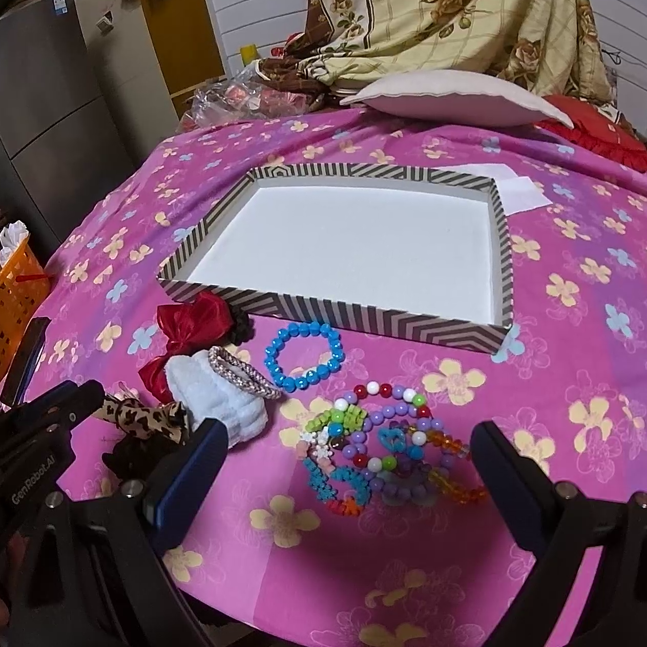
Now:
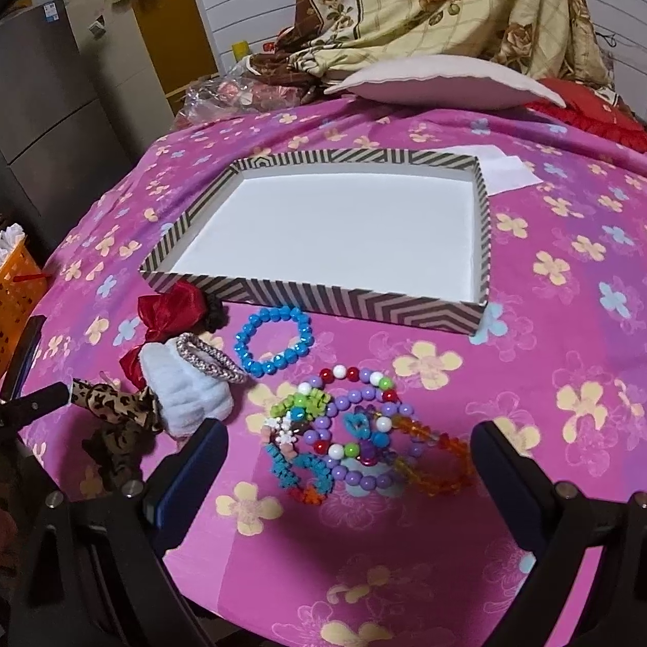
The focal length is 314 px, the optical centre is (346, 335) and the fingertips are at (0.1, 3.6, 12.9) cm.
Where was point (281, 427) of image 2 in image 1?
[317, 442]
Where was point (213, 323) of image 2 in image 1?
[240, 336]
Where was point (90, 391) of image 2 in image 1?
[119, 407]
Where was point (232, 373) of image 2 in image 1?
[266, 389]
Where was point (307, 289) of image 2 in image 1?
[341, 307]
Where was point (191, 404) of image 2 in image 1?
[228, 420]
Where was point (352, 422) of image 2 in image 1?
[387, 436]
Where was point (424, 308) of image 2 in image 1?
[453, 329]
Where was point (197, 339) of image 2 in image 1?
[225, 352]
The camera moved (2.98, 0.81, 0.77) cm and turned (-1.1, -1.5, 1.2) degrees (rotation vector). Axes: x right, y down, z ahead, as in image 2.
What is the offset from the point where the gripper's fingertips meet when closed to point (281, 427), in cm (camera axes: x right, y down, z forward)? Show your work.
Match in image 1: (317, 442)
Lens distortion: small
Corrected for the turn = (317, 442) rotated by (1.1, 1.5, -1.2) degrees = (328, 436)
Shift in x = 328 − 281 = 47 px
Pixels from centre = 328 − 346 = -18 px
Depth = (focal length × move right − pixels from centre × move ahead) / shift = (314 × 2.98 − (-18) × 0.77) / 47 = (935.72 − (-13.86)) / 47 = 949.58 / 47 = 20.2 cm
Right of the camera ≈ -4.4 cm
Down from the camera ≈ 6.2 cm
From the fingertips = (right, down, depth) − fingertips = (-4.4, 6.2, 20.2) − (0.1, 3.6, 12.9) = (-4.5, 2.6, 7.3) cm
Between the fingers? no
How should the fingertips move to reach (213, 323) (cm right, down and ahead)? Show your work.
Match in image 1: (240, 336)
Lens distortion: too large to triangulate
Depth by eye ≈ 24.9 cm
Right of the camera ≈ -11.2 cm
Down from the camera ≈ -1.0 cm
From the fingertips = (right, down, depth) − fingertips = (-11.2, -1.0, 24.9) − (0.1, 3.6, 12.9) = (-11.3, -4.6, 12.0) cm
Between the fingers? no
